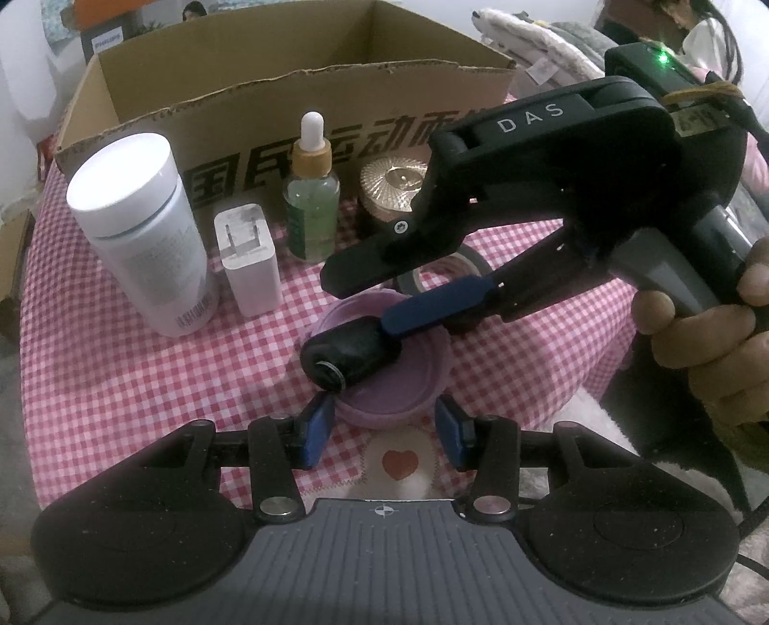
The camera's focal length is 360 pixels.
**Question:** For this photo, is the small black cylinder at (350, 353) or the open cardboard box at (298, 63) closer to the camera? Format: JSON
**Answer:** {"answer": "small black cylinder"}

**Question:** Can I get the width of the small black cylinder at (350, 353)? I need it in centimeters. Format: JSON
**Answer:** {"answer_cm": 3}

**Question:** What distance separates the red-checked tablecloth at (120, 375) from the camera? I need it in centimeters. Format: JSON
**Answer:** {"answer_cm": 17}

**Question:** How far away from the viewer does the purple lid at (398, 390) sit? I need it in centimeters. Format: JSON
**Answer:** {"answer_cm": 17}

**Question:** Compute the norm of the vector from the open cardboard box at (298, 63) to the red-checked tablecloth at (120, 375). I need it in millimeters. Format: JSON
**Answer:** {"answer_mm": 357}

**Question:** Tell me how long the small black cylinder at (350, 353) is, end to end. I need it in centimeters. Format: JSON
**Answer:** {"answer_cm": 4}

